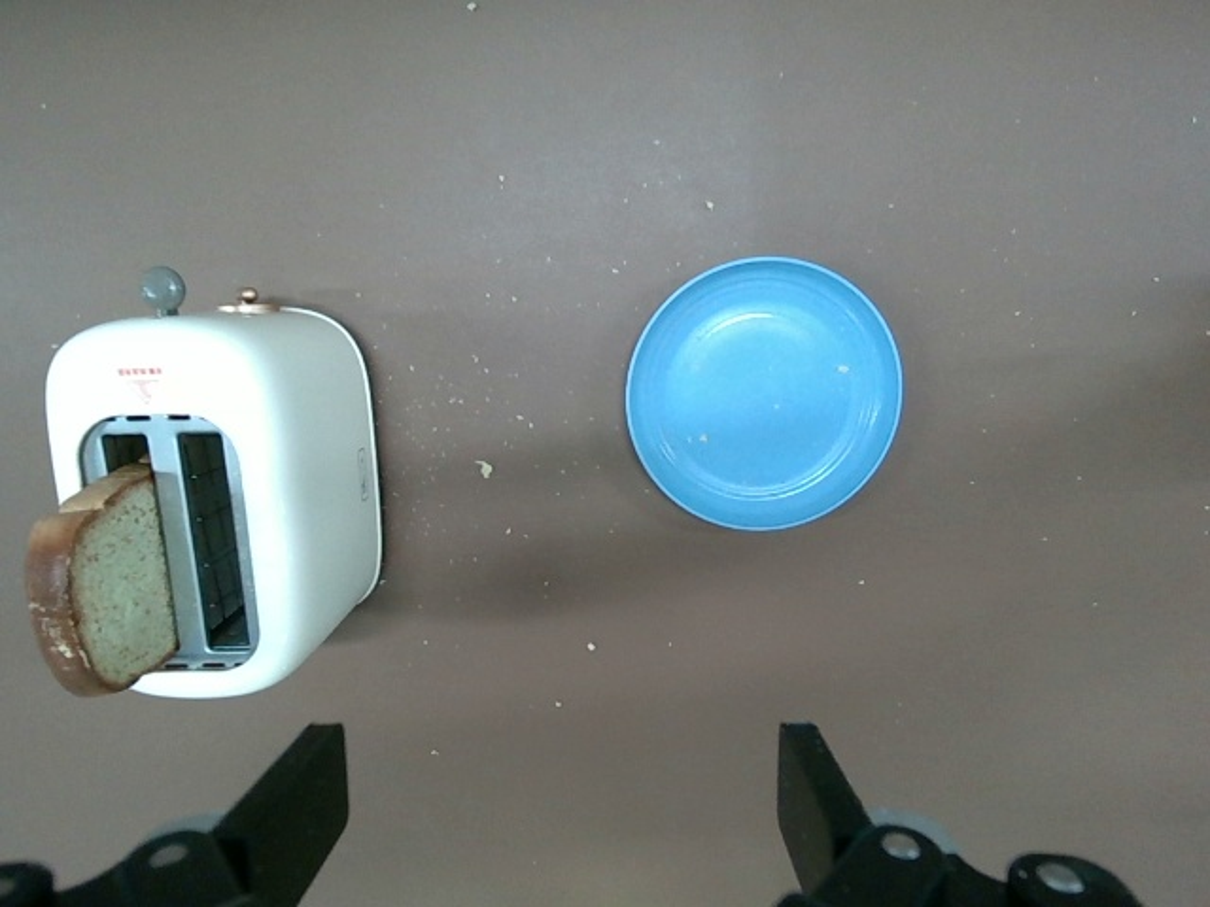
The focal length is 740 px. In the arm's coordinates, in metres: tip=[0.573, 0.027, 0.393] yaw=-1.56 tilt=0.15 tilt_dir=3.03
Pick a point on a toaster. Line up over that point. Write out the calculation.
Toaster: at (241, 397)
Spot straight below the gripper: (606, 417)
Error right in the image ≈ -0.191 m
Error up in the image ≈ 0.043 m
Image right, in the arm's axes = (cos(yaw), sin(yaw)) = (cos(-1.56), sin(-1.56)) = (0.011, -1.000)
Image up, in the arm's axes = (-sin(yaw), cos(yaw)) = (1.000, 0.011)
Move = error right · image right + error up · image up = -0.191 · (0.011, -1.000) + 0.043 · (1.000, 0.011) = (0.041, 0.191) m
Goal = tip + move = (0.573, 0.027) + (0.041, 0.191) = (0.614, 0.218) m
Distance to move = √(0.041² + 0.191²) = 0.195 m
Already lined up (within 0.02 m)? 0.195 ≥ 0.02, so no
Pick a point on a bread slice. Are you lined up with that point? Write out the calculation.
Bread slice: at (99, 586)
Spot straight below the gripper: (606, 417)
Error right in the image ≈ -0.246 m
Error up in the image ≈ -0.041 m
Image right, in the arm's axes = (cos(yaw), sin(yaw)) = (cos(-1.56), sin(-1.56)) = (0.011, -1.000)
Image up, in the arm's axes = (-sin(yaw), cos(yaw)) = (1.000, 0.011)
Move = error right · image right + error up · image up = -0.246 · (0.011, -1.000) + (-0.041) · (1.000, 0.011) = (-0.044, 0.246) m
Goal = tip + move = (0.573, 0.027) + (-0.044, 0.246) = (0.529, 0.273) m
Distance to move = √((-0.044)² + 0.246²) = 0.250 m
Lined up (within 0.02 m)? 0.250 ≥ 0.02, so no
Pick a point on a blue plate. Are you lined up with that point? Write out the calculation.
Blue plate: at (766, 376)
Spot straight below the gripper: (606, 417)
Error right in the image ≈ 0.118 m
Error up in the image ≈ 0.030 m
Image right, in the arm's axes = (cos(yaw), sin(yaw)) = (cos(-1.56), sin(-1.56)) = (0.011, -1.000)
Image up, in the arm's axes = (-sin(yaw), cos(yaw)) = (1.000, 0.011)
Move = error right · image right + error up · image up = 0.118 · (0.011, -1.000) + 0.030 · (1.000, 0.011) = (0.031, -0.118) m
Goal = tip + move = (0.573, 0.027) + (0.031, -0.118) = (0.604, -0.091) m
Distance to move = √(0.031² + (-0.118)²) = 0.122 m
Lined up (within 0.02 m)? 0.122 ≥ 0.02, so no
